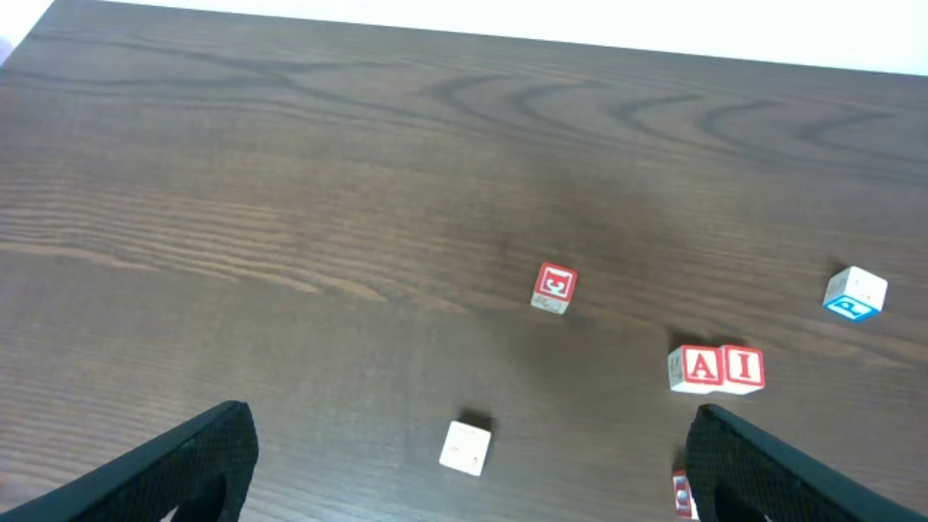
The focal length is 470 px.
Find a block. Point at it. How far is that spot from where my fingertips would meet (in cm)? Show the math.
Where the fingertips would meet: at (463, 428), depth ≈ 9.5 cm
Block: at (856, 295), depth ≈ 38.6 cm
Ahead = object depth − fingertip depth = 38.6 − 9.5 = 29.1 cm
Right of the fingertips ≈ 32.3 cm
Down from the fingertips ≈ -0.6 cm
Distance = √(ahead² + right² + down²) = √(29.1² + 32.3² + (-0.6)²) = 43.5 cm
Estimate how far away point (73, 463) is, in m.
0.360
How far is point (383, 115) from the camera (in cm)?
50.8
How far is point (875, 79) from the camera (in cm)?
52.9
